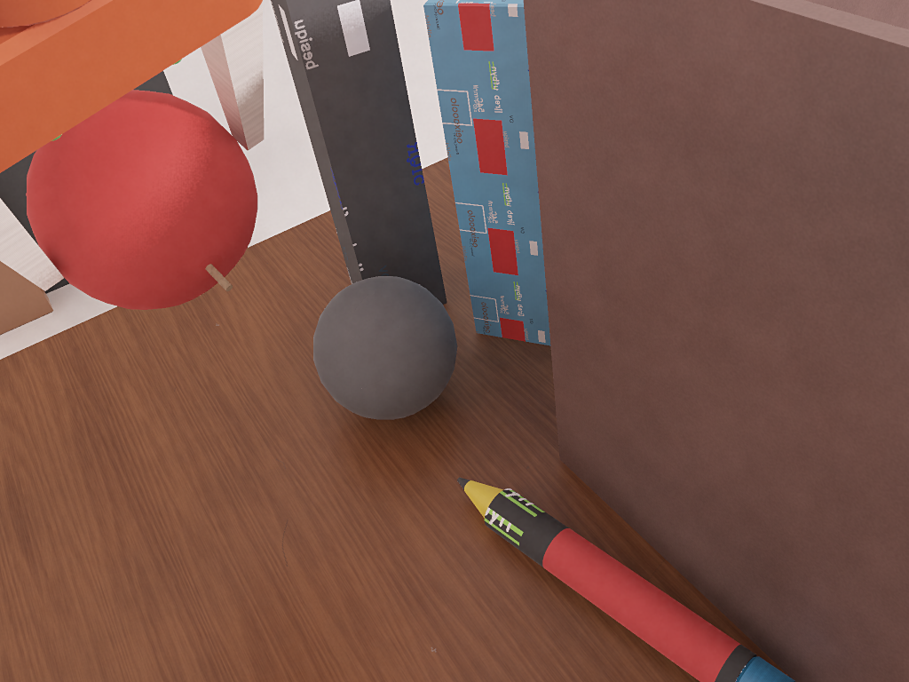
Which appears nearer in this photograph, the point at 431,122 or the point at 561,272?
the point at 561,272

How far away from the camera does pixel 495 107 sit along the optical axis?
1.093 feet

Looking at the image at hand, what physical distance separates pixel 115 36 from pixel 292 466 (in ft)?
0.78

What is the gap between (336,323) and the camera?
358 millimetres

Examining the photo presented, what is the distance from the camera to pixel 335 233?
1.694 ft

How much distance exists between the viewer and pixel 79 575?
13.91 inches

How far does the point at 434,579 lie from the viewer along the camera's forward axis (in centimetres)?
32.8

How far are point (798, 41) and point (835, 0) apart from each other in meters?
0.17

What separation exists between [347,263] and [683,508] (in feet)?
0.77

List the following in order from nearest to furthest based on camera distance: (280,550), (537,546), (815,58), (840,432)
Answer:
1. (815,58)
2. (840,432)
3. (537,546)
4. (280,550)

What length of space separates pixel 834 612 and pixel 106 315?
41.3 centimetres

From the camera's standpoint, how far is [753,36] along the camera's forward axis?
168 millimetres

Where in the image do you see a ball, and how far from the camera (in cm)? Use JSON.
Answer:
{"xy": [384, 347], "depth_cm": 34.9}

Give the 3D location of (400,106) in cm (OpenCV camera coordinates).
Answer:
(-2.4, -10.6, 37.0)

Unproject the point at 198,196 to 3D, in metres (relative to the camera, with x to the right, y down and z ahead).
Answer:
(-0.075, -0.042, 0.240)

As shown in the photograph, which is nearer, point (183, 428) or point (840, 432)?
point (840, 432)

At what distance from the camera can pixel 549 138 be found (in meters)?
0.25

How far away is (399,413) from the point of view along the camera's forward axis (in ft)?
1.21
